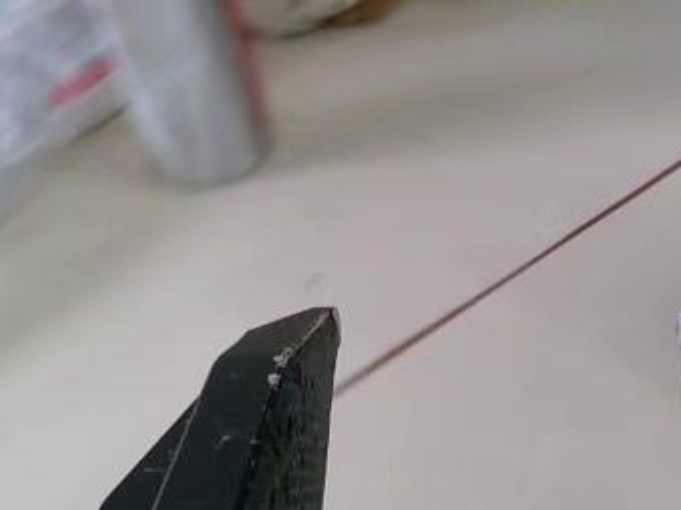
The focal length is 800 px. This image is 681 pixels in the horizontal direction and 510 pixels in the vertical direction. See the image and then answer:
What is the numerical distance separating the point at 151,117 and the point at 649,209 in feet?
0.576

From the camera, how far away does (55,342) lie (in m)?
0.252

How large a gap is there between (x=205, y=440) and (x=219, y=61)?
0.736 ft

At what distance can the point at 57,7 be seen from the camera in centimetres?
30.2

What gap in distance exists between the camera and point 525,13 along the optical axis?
378 millimetres

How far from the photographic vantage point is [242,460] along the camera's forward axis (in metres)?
0.067

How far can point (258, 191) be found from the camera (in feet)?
0.978

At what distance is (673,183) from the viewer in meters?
0.261

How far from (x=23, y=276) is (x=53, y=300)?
0.066 ft

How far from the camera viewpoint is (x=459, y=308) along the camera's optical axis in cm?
23.3

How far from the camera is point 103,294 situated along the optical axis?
10.45 inches

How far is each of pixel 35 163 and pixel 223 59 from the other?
0.082 meters

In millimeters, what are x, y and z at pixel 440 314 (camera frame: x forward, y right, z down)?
(232, 30, 18)

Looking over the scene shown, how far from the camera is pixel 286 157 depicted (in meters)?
0.311

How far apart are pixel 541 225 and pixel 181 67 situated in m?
0.131

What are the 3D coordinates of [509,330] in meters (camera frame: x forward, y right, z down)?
(0.223, 0.049, 0.022)

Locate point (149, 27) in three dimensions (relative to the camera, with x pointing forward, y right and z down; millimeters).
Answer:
(266, -61, -74)
